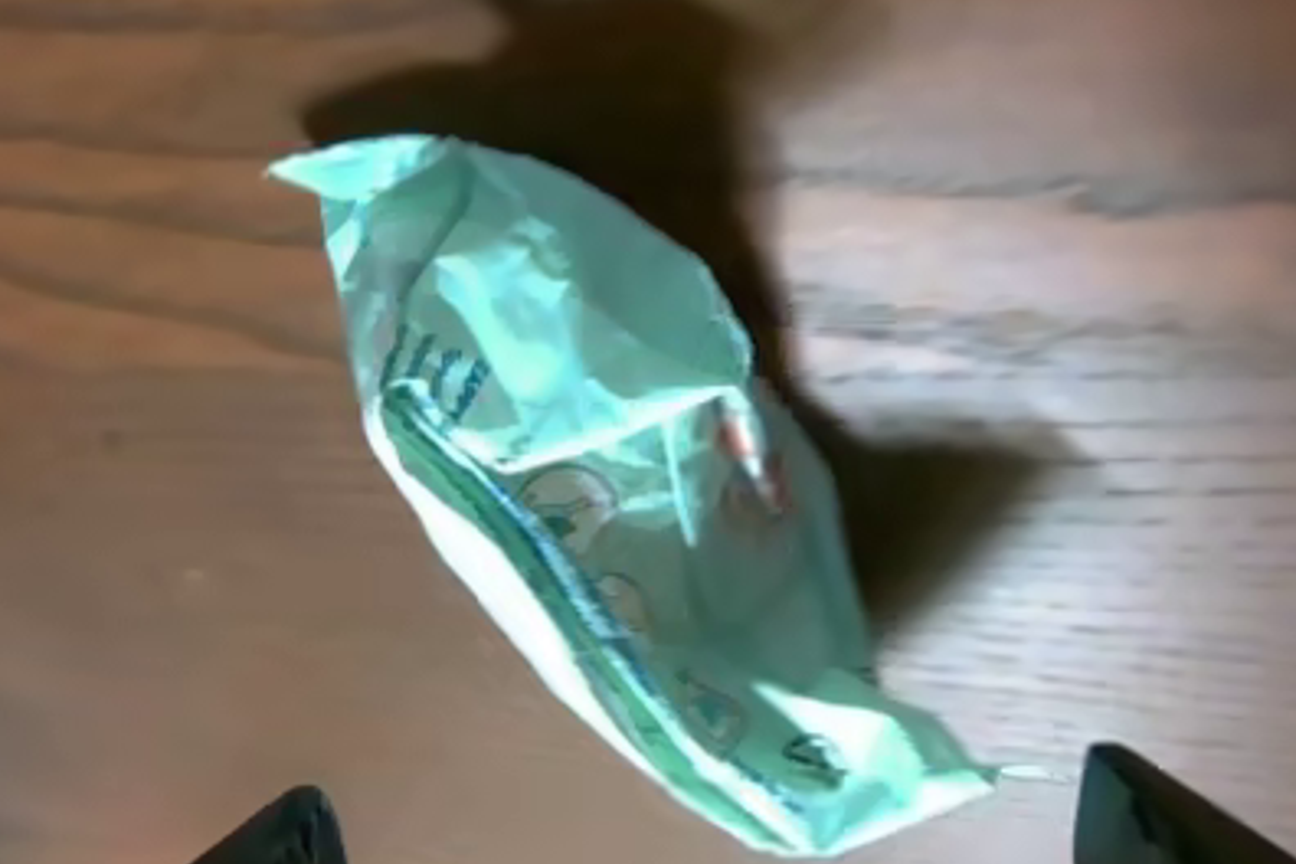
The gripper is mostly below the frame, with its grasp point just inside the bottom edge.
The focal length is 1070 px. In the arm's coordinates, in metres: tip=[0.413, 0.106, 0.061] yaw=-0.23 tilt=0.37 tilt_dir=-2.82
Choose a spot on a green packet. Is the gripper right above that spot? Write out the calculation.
Green packet: at (610, 472)
Spot straight below the gripper: (829, 461)
Gap right in the picture ≈ -0.022 m
Gap up in the picture ≈ 0.009 m
Picture right, in the arm's axes = (cos(yaw), sin(yaw)) = (cos(-0.23), sin(-0.23)) = (0.974, -0.228)
Picture up, in the arm's axes = (-sin(yaw), cos(yaw)) = (0.228, 0.974)
Move = gap right × picture right + gap up × picture up = -0.022 × (0.974, -0.228) + 0.009 × (0.228, 0.974) = (-0.019, 0.014) m
Goal = tip + move = (0.413, 0.106) + (-0.019, 0.014) = (0.394, 0.120) m
Distance to move = √((-0.019)² + 0.014²) = 0.024 m
Lined up (within 0.02 m)? 0.024 ≥ 0.02, so no
